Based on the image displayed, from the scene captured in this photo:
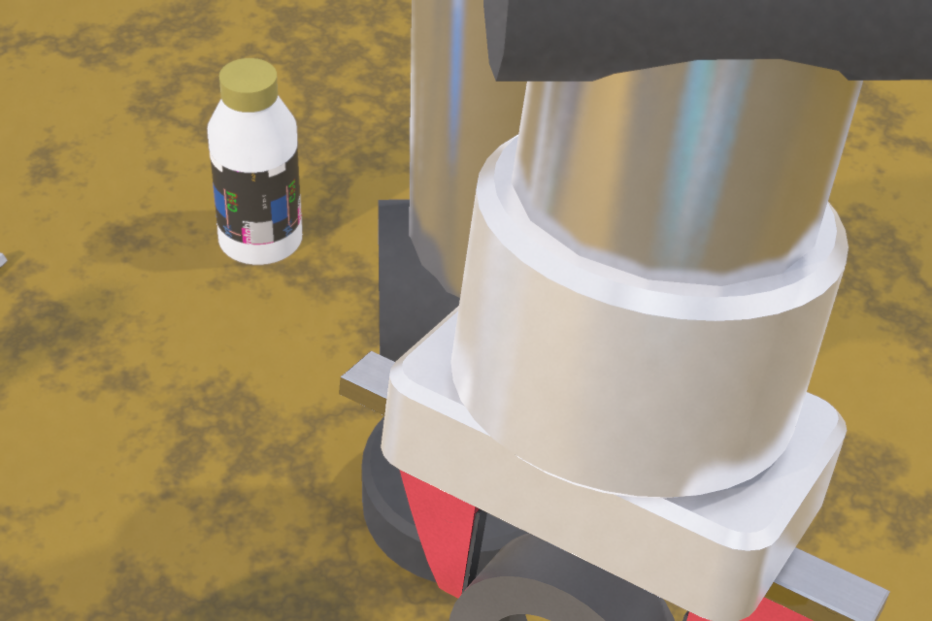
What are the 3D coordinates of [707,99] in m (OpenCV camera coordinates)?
(0.040, -0.035, 0.275)

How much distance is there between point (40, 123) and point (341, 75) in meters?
0.19

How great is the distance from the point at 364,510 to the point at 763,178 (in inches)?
20.91

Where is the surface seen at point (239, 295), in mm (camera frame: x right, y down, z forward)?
(-125, -8, 909)

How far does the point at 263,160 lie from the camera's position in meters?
0.88

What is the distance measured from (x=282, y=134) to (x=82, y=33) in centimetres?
26.6

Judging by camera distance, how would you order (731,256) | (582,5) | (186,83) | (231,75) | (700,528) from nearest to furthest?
(582,5) → (731,256) → (700,528) → (231,75) → (186,83)

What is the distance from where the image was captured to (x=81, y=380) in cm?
86.1

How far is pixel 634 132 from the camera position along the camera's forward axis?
11.12 inches

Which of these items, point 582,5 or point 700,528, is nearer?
point 582,5

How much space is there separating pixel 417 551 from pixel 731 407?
0.47 meters

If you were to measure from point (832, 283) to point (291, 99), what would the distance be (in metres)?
0.76

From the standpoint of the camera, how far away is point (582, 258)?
29.9 centimetres

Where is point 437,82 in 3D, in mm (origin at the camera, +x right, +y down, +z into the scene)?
(-10, -82, 592)

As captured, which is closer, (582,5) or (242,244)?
(582,5)

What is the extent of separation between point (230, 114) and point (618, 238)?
59.9 centimetres

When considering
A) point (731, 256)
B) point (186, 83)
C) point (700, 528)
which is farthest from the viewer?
point (186, 83)

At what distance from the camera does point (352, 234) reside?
0.95 metres

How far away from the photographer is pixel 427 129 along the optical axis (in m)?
0.61

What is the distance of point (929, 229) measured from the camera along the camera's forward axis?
96.6 centimetres

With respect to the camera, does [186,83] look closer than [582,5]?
No

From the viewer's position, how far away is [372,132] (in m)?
1.01

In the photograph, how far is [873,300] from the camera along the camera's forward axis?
922 mm
